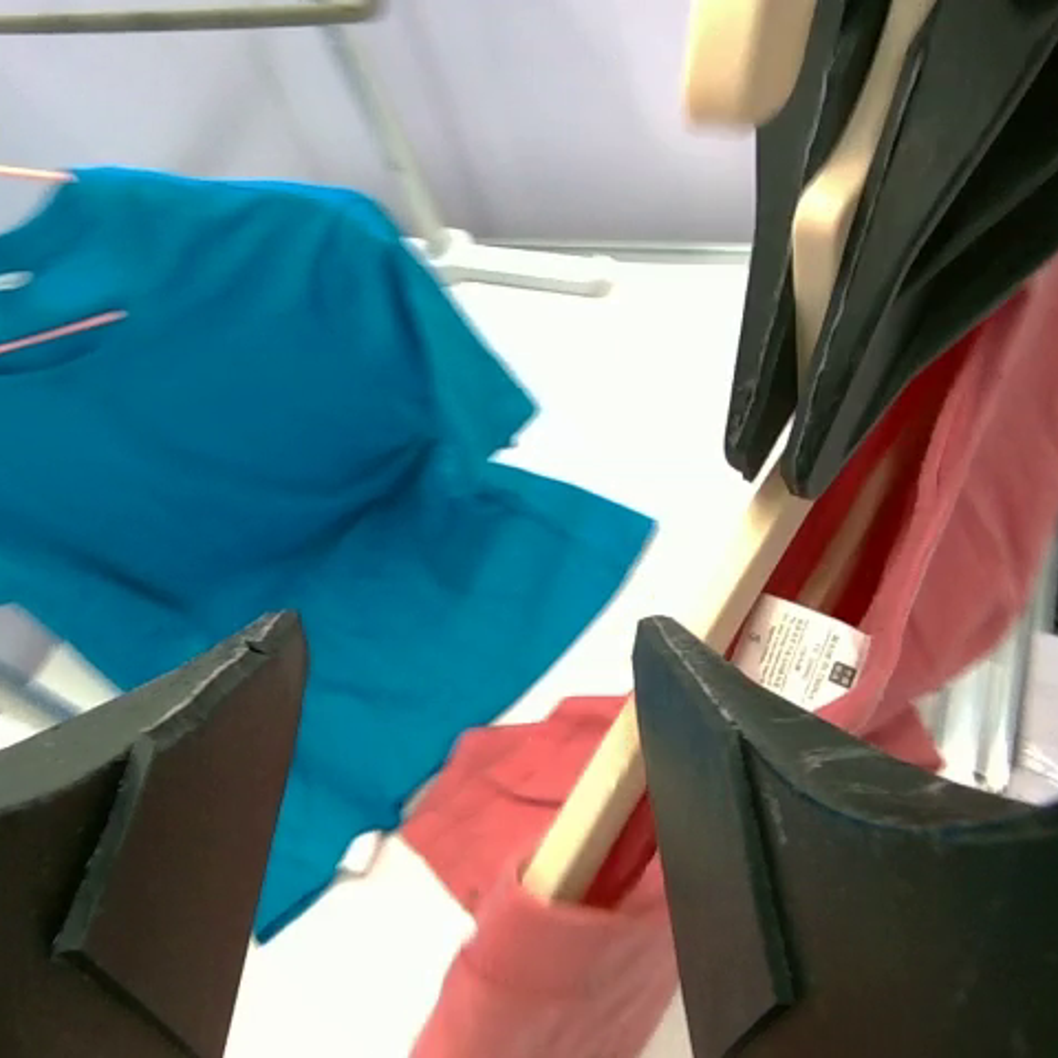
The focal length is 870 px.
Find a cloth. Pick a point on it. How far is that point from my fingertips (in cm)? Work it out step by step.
Where the fingertips would meet: pixel (465, 634), depth ~ 14.9 cm
Cloth: pixel (265, 441), depth ~ 60.4 cm
Forward = object depth - fingertip depth = 60.4 - 14.9 = 45.5 cm
Right of the fingertips ~ -15.6 cm
Down from the fingertips ~ -8.3 cm
Total distance = sqrt(forward**2 + right**2 + down**2) = sqrt(45.5**2 + (-15.6)**2 + (-8.3)**2) = 48.8 cm
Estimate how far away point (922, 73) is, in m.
0.119
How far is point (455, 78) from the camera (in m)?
0.806
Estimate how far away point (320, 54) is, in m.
0.839
